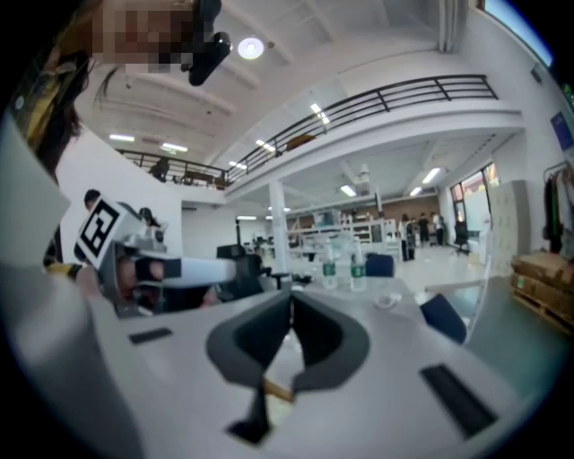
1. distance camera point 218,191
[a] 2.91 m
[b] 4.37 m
[b]
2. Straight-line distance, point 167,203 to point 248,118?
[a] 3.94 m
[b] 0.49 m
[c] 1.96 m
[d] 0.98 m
[a]
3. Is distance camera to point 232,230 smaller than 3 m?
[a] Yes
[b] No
[b]
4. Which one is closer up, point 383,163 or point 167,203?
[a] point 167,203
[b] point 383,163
[a]
